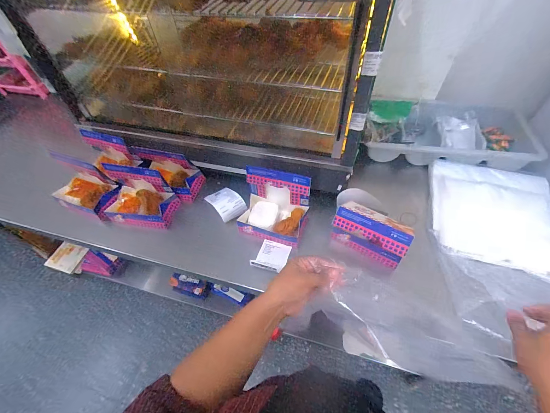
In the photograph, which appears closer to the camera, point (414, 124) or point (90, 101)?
point (90, 101)

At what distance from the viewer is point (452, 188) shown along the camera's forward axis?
2.416 ft

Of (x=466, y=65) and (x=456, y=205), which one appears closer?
(x=456, y=205)

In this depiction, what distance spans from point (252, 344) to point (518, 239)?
26.44 inches

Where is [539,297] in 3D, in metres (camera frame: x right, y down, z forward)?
(0.565, 0.194, 0.554)

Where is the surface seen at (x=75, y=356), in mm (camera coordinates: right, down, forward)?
(-627, 471, 816)

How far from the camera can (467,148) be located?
2.738ft

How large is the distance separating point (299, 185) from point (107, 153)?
687 mm

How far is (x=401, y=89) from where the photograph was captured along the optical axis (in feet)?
3.519

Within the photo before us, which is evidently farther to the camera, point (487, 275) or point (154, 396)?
point (487, 275)

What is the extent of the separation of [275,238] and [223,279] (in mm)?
596

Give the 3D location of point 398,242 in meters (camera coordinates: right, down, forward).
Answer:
(0.273, 0.079, 0.574)

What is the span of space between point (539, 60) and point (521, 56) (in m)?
0.051

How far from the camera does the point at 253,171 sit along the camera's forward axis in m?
0.681

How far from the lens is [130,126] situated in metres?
0.847

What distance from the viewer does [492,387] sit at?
0.345 metres

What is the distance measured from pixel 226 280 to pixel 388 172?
82.6 centimetres

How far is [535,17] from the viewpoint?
775mm

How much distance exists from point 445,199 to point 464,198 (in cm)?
4.3

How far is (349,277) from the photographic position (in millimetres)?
720

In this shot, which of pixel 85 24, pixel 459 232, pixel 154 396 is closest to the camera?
pixel 154 396

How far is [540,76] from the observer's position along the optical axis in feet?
2.731

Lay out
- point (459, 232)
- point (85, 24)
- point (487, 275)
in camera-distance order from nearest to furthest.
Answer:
point (487, 275), point (459, 232), point (85, 24)
